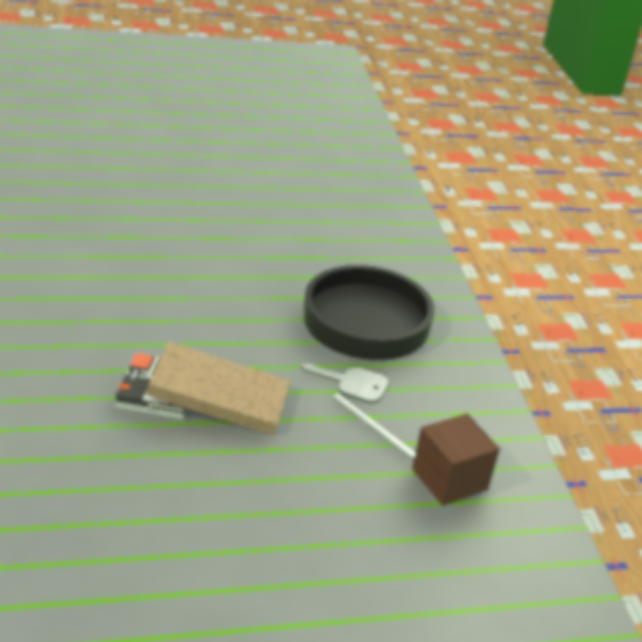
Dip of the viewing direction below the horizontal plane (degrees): 35
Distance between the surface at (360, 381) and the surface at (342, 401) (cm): 2.5
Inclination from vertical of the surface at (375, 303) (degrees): 90
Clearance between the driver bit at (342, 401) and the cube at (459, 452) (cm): 0.5
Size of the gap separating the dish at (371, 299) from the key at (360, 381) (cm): 1.3
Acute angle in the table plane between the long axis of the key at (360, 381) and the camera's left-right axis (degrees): 21
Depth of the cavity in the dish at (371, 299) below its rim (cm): 1.3
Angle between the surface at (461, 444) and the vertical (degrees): 90
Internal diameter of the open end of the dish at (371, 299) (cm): 7.9
